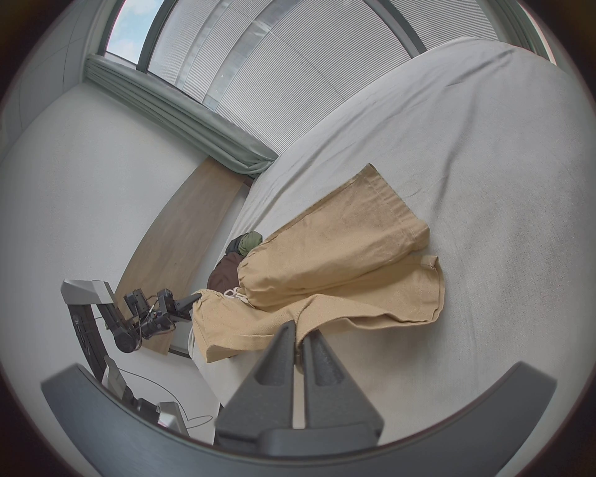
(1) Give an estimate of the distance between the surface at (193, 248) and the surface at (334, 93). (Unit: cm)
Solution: 139.1 cm
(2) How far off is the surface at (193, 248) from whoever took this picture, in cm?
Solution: 92.1 cm
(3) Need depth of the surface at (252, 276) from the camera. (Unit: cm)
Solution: 36.4 cm
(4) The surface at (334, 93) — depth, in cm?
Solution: 84.3 cm
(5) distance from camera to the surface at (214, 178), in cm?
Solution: 118.0 cm
